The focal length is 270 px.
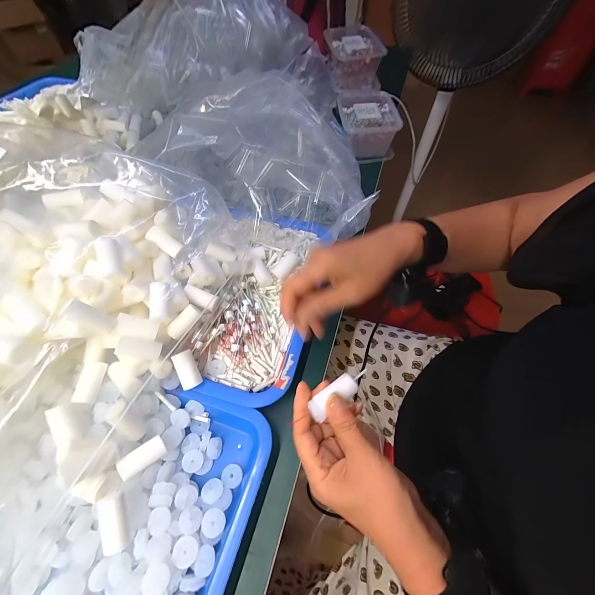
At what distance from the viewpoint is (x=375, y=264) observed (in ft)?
0.84

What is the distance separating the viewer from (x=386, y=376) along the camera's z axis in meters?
0.47

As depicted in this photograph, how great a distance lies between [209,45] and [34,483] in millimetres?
819

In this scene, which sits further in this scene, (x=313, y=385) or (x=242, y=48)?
(x=242, y=48)

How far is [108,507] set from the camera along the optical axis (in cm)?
22.5

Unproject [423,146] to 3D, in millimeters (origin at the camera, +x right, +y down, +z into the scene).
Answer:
(369, -444, 788)

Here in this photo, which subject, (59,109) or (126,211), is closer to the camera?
(126,211)

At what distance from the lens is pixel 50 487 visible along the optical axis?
9.94 inches

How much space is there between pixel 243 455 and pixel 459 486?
211 millimetres

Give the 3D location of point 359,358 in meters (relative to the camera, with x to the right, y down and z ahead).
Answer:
(0.115, 0.114, 0.498)

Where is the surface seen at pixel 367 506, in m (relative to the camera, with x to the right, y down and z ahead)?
(0.053, 0.158, 0.203)

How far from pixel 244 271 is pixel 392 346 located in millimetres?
303

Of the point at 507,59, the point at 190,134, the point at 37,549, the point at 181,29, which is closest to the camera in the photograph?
the point at 37,549

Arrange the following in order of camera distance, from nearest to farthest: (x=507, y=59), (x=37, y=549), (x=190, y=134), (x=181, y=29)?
(x=37, y=549) < (x=190, y=134) < (x=507, y=59) < (x=181, y=29)

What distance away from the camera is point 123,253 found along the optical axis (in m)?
0.29

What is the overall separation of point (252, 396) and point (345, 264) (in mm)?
179

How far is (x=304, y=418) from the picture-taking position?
9.39 inches

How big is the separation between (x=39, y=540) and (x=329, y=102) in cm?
85.4

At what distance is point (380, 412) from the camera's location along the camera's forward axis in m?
0.48

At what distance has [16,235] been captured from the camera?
10.97 inches

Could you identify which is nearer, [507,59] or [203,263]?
[203,263]

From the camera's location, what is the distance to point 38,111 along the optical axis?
1.688 ft

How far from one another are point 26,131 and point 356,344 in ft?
2.40
